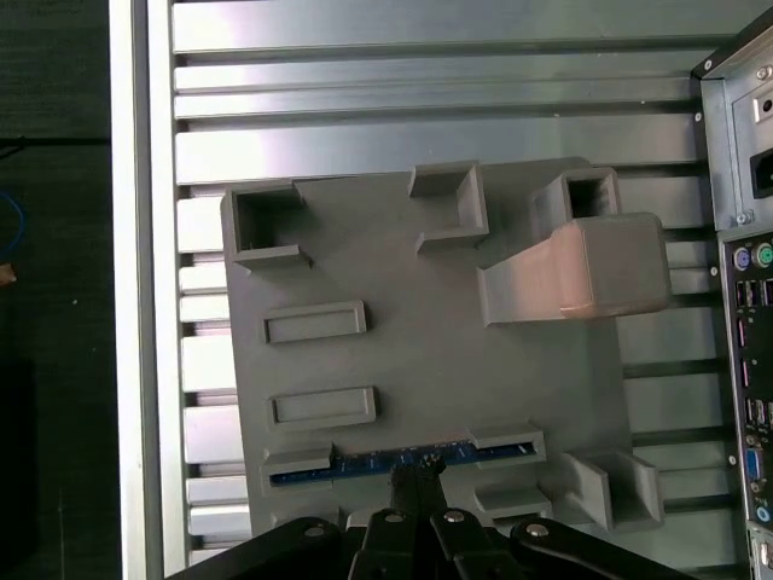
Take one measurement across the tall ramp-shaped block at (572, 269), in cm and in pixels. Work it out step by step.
Actual size ≈ 2.8 cm
Opposite edges: (569, 221), (576, 318)
Size in the image = sqrt((576 - 569)^2 + (318 - 221)^2) = 97 px
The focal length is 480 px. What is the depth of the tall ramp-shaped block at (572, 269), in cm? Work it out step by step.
Depth = focal length * actual size / size in the image = 480 * 2.8 / 97 = 13.9 cm
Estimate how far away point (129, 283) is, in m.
0.270
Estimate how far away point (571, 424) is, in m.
0.269
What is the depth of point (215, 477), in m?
0.266
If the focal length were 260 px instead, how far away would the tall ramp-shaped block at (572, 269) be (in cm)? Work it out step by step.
Depth = focal length * actual size / size in the image = 260 * 2.8 / 97 = 7.5 cm
